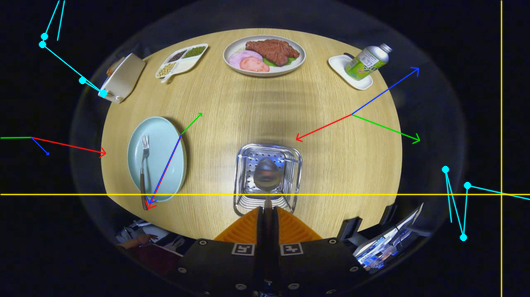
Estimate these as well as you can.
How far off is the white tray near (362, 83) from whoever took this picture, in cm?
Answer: 26.0 cm
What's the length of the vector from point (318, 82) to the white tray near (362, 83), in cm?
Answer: 14.5 cm
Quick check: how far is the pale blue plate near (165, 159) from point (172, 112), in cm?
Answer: 12.5 cm
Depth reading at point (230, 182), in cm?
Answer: 24.8 cm
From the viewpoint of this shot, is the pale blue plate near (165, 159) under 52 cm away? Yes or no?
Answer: yes
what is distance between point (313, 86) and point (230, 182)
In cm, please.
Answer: 30.4 cm
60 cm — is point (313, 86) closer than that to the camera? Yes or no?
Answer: yes
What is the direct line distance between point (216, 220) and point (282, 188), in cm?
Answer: 16.6 cm
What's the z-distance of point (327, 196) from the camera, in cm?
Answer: 25.2 cm
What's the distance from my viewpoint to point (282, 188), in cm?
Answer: 24.2 cm
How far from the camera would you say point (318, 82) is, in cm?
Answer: 26.7 cm
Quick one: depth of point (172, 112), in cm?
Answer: 24.4 cm
